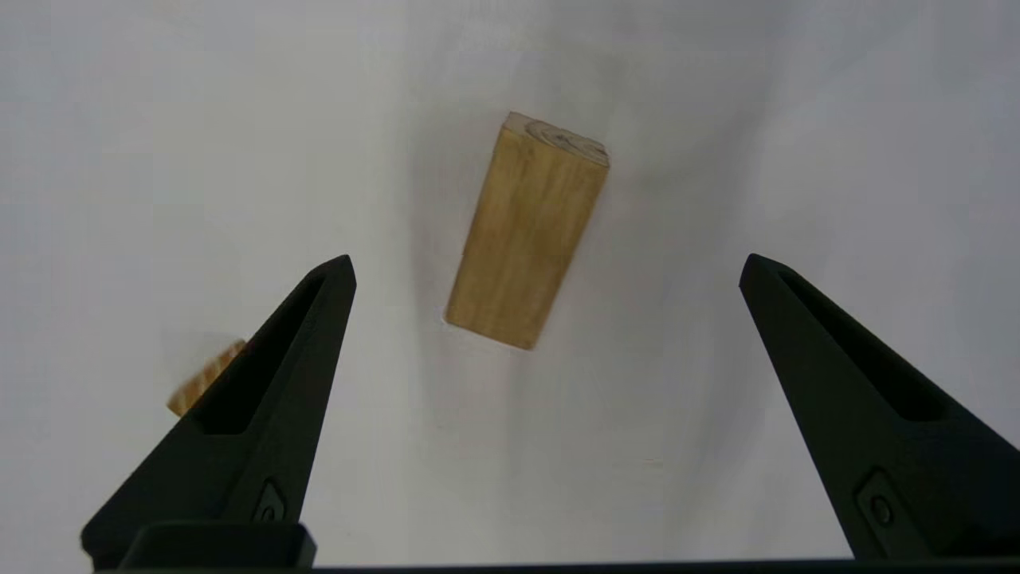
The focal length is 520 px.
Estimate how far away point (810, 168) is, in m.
0.15
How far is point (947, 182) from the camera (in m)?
0.15
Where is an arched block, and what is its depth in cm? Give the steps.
Position in the image: (525, 231)
Edge pixels: (474, 214), (575, 251)
Span in pixels = sqrt((575 - 474)^2 + (251 - 214)^2) = 108 px
Actual span: about 2.9 cm
Distance = focal length * actual span / span in pixels = 520 * 2.9 / 108 = 14.0 cm
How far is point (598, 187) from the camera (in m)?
0.13
